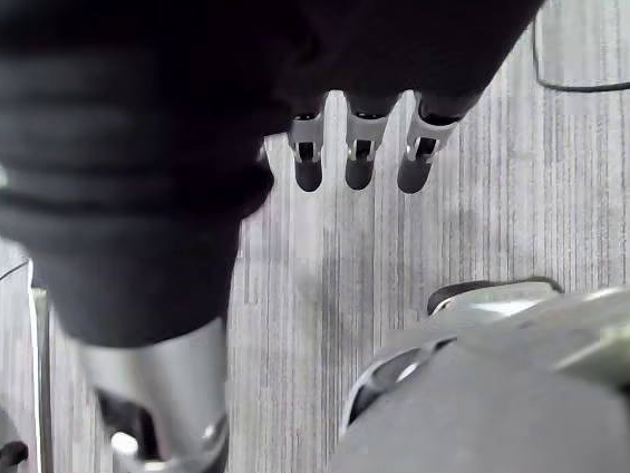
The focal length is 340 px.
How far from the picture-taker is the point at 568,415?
84mm

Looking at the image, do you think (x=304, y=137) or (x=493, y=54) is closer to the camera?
(x=493, y=54)

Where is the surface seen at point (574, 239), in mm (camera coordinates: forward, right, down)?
(517, 387, 5)

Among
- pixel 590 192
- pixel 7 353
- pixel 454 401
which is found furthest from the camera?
pixel 7 353

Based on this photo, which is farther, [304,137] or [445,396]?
[304,137]

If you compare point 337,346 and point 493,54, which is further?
point 337,346

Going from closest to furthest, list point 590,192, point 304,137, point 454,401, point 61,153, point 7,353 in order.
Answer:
point 61,153
point 454,401
point 304,137
point 590,192
point 7,353

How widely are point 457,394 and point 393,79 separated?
0.320ft

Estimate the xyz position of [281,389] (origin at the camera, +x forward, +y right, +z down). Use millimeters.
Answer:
(648, -66, 301)

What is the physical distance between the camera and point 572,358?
0.101m

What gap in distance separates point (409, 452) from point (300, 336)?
557 mm

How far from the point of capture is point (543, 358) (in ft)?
0.350

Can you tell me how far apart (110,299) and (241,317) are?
654 millimetres

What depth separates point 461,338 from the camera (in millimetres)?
141

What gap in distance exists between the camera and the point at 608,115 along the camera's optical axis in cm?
51.3

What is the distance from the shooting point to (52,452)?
0.838m

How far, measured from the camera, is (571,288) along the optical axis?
0.514 metres

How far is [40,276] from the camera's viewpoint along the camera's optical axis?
0.065 metres

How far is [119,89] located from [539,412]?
0.116 meters

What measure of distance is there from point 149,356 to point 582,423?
0.345 feet

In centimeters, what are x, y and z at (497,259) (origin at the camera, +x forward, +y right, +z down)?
(54.8, 29.1, 3.7)

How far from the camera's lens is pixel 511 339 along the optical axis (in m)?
0.123
